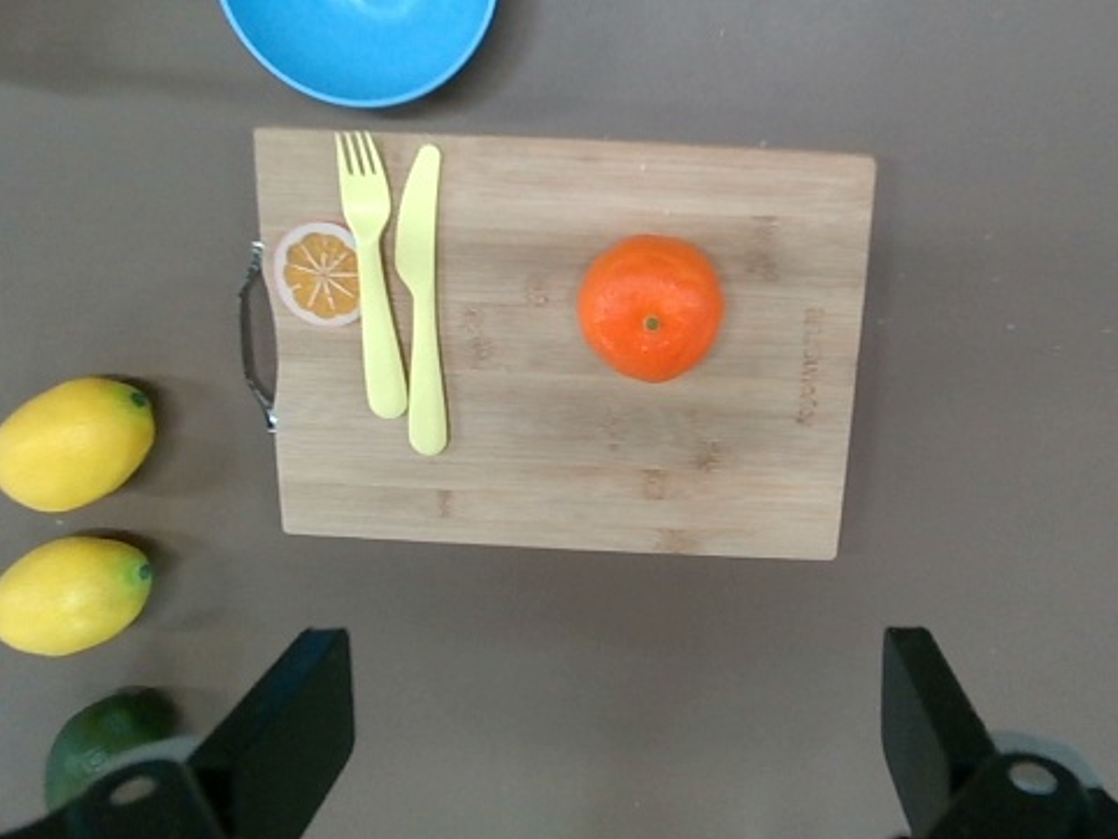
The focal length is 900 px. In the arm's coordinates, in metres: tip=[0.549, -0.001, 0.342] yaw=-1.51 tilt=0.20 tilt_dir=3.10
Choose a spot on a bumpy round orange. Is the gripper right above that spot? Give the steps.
Bumpy round orange: pixel (651, 303)
Spot straight below the gripper: (666, 269)
Offset right in the picture ≈ -0.007 m
Offset up in the picture ≈ -0.015 m
Picture right, in the arm's axes = (cos(yaw), sin(yaw)) = (cos(-1.51), sin(-1.51)) = (0.061, -0.998)
Picture up, in the arm's axes = (-sin(yaw), cos(yaw)) = (0.998, 0.061)
Move = offset right * picture right + offset up * picture up = -0.007 * (0.061, -0.998) + (-0.015) * (0.998, 0.061) = (-0.015, 0.006) m
New position = tip + move = (0.549, -0.001) + (-0.015, 0.006) = (0.534, 0.005) m
Distance to move = sqrt((-0.015)^2 + 0.006^2) = 0.016 m
Lined up (within 0.02 m)? 0.016 < 0.02, so yes
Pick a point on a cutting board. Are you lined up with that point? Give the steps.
Cutting board: pixel (719, 461)
Spot straight below the gripper: (666, 269)
Offset right in the picture ≈ 0.026 m
Offset up in the picture ≈ -0.127 m
Picture right, in the arm's axes = (cos(yaw), sin(yaw)) = (cos(-1.51), sin(-1.51)) = (0.061, -0.998)
Picture up, in the arm's axes = (-sin(yaw), cos(yaw)) = (0.998, 0.061)
Move = offset right * picture right + offset up * picture up = 0.026 * (0.061, -0.998) + (-0.127) * (0.998, 0.061) = (-0.125, -0.034) m
New position = tip + move = (0.549, -0.001) + (-0.125, -0.034) = (0.424, -0.035) m
Distance to move = sqrt((-0.125)^2 + (-0.034)^2) = 0.130 m
Lined up (within 0.02 m)? 0.130 >= 0.02, so no
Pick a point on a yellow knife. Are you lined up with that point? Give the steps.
Yellow knife: pixel (419, 203)
Spot straight below the gripper: (666, 269)
Offset right in the picture ≈ -0.134 m
Offset up in the picture ≈ 0.027 m
Picture right, in the arm's axes = (cos(yaw), sin(yaw)) = (cos(-1.51), sin(-1.51)) = (0.061, -0.998)
Picture up, in the arm's axes = (-sin(yaw), cos(yaw)) = (0.998, 0.061)
Move = offset right * picture right + offset up * picture up = -0.134 * (0.061, -0.998) + 0.027 * (0.998, 0.061) = (0.019, 0.135) m
New position = tip + move = (0.549, -0.001) + (0.019, 0.135) = (0.568, 0.134) m
Distance to move = sqrt(0.019^2 + 0.135^2) = 0.136 m
Lined up (within 0.02 m)? 0.136 >= 0.02, so no
